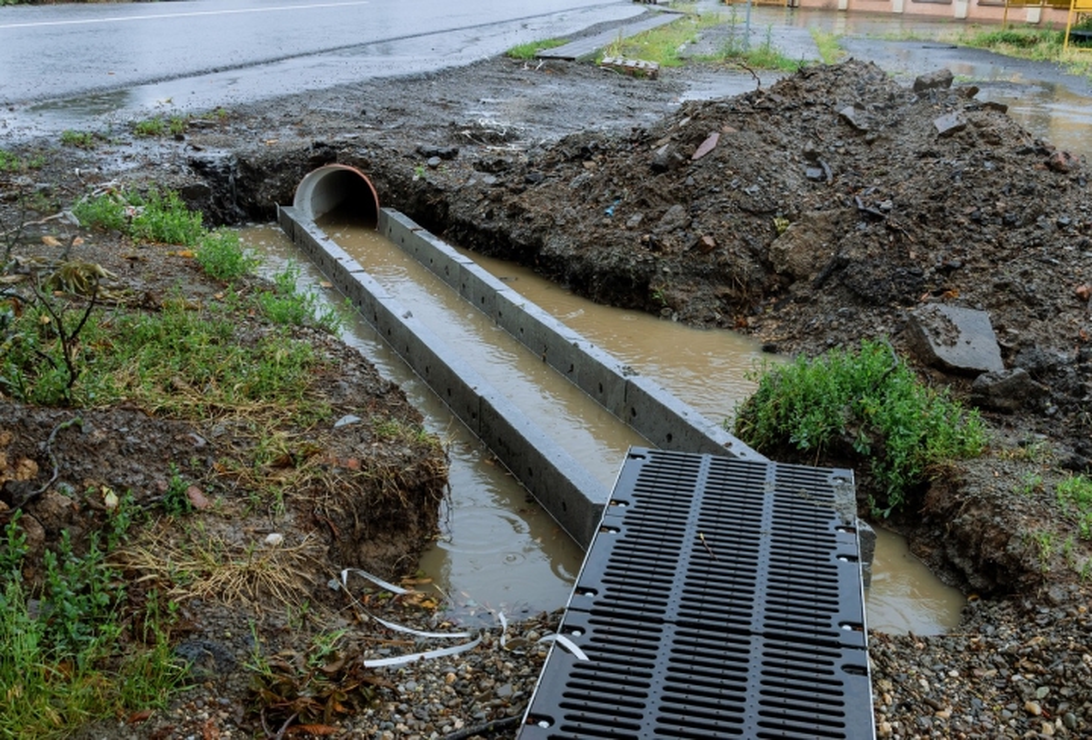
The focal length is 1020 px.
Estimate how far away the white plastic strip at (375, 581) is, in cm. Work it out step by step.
Opposite edges: (341, 581), (410, 591)
True size: about 30.8 cm
Size in the image = sqrt((410 - 341)^2 + (591 - 581)^2) = 70 px
Distance = focal length * true size / size in the image = 1020 * 30.8 / 70 = 448.8 cm
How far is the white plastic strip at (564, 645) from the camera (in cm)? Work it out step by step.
Opposite edges: (539, 638), (589, 660)
True size: about 17.6 cm
Size in the image = sqrt((589 - 539)^2 + (660 - 638)^2) = 55 px
Distance = focal length * true size / size in the image = 1020 * 17.6 / 55 = 326.4 cm
